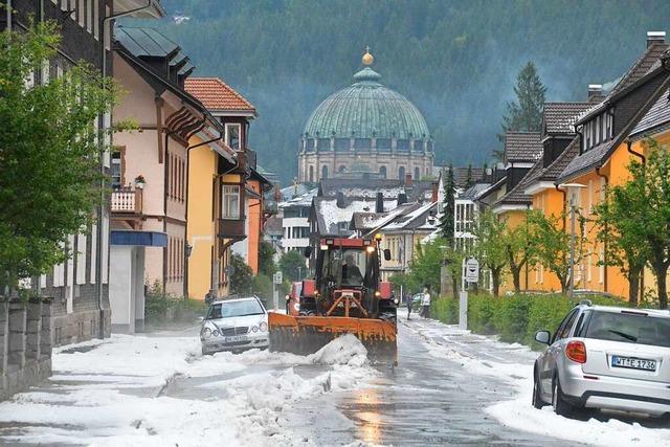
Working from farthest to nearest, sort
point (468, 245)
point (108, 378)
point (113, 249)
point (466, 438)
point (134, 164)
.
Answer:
point (468, 245) > point (134, 164) > point (113, 249) > point (108, 378) > point (466, 438)

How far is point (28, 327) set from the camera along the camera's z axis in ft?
78.5

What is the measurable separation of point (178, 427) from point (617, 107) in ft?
132

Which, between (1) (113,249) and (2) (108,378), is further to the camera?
(1) (113,249)

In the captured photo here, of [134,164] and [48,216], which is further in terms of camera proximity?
[134,164]

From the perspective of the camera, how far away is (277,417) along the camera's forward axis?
2027 cm

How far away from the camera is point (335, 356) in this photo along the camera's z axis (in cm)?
3378

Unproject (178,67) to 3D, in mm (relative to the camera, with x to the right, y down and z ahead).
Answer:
(-4999, -4982, 60531)

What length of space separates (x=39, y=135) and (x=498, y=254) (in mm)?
43113

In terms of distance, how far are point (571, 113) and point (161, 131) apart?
912 inches

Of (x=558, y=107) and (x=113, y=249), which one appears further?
(x=558, y=107)

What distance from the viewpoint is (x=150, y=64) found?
58469 millimetres

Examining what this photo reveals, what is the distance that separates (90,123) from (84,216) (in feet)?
10.4

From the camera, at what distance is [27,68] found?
70.0ft

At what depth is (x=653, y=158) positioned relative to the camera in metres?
31.8

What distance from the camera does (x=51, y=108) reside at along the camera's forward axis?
20875 millimetres

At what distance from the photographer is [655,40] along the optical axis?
2562 inches

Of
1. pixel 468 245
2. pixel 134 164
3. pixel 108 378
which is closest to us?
pixel 108 378

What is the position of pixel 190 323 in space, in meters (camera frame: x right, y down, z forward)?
(-4.64, 3.21, 60.59)

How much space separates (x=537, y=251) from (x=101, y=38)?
1304 centimetres

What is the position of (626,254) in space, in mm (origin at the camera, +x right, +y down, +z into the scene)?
(5081, 547, 33031)

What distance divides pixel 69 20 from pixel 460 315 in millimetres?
32342

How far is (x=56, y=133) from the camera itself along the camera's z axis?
21.3 m
